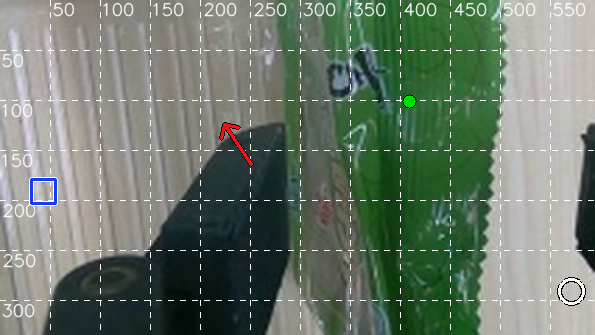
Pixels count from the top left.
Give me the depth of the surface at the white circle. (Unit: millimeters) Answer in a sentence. It's about 293mm away.
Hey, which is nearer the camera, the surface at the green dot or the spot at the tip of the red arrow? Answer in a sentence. That's the surface at the green dot.
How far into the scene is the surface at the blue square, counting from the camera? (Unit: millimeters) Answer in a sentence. I'd say 233mm.
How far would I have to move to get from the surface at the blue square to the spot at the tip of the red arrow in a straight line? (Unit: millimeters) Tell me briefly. Somewhere around 68mm.
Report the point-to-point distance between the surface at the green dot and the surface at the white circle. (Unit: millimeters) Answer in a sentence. I get 235mm.
